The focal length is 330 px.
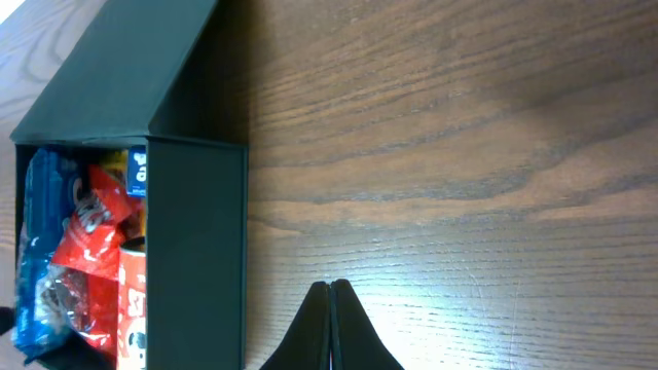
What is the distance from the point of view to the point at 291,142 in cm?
23.8

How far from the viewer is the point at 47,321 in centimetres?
28.0

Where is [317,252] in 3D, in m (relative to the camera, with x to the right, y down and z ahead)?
(-0.006, 0.047, 0.228)

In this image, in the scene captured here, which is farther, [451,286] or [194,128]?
[194,128]

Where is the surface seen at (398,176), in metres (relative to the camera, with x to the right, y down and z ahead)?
(0.043, -0.004, 0.199)

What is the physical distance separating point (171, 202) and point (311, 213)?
0.292 ft

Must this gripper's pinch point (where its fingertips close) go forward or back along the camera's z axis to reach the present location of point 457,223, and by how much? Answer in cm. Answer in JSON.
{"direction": "forward", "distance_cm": 8.8}

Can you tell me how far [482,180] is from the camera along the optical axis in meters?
0.176

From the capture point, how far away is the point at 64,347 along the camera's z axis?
28.9cm

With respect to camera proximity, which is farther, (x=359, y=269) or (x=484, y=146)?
(x=359, y=269)

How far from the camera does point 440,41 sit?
18.6cm

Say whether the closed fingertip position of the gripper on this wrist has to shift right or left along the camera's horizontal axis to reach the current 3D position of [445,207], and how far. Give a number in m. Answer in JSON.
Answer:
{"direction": "right", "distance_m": 0.067}

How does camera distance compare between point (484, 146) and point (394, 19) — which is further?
point (394, 19)

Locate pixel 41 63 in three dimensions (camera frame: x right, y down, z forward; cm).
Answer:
(-38.0, -16.1, 44.2)

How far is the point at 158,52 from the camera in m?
0.233

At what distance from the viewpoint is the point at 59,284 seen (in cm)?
27.4

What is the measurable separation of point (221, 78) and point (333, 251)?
0.547ft

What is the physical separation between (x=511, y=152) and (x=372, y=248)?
94 mm

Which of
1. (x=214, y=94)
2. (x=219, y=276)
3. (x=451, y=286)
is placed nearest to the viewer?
(x=451, y=286)

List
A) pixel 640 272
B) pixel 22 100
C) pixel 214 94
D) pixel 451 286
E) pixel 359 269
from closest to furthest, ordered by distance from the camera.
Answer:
pixel 640 272 < pixel 451 286 < pixel 359 269 < pixel 214 94 < pixel 22 100

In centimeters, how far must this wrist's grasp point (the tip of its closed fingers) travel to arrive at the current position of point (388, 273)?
11.6

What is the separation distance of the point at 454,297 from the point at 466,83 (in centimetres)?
11.7

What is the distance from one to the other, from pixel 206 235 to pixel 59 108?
0.173 m

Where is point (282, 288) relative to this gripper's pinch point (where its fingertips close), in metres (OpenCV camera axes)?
(-0.032, 0.042, 0.148)

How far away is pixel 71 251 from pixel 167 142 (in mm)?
149

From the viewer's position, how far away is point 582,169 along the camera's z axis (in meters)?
0.155

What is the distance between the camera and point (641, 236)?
14.5cm
